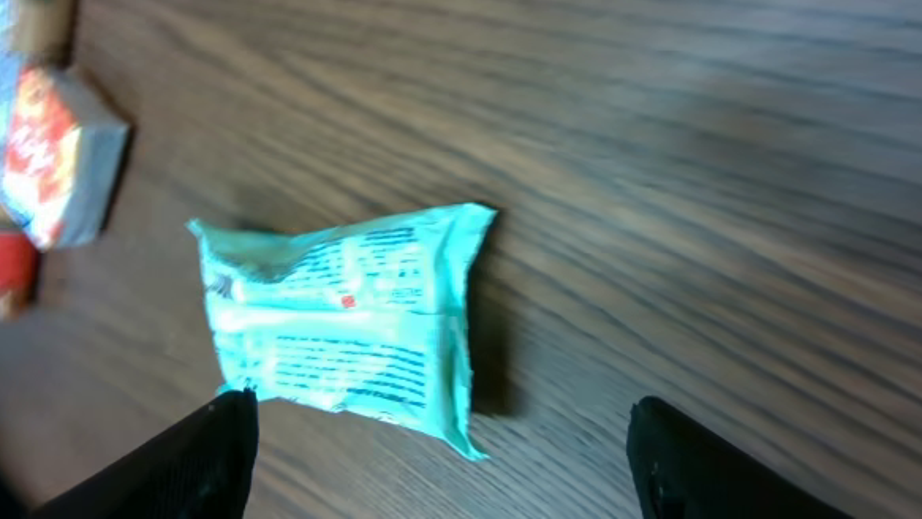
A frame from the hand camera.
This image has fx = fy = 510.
What distance lies between the teal packet and the tips of the gripper? A rough figure will do. Say it as you would aloud.
Eight centimetres.
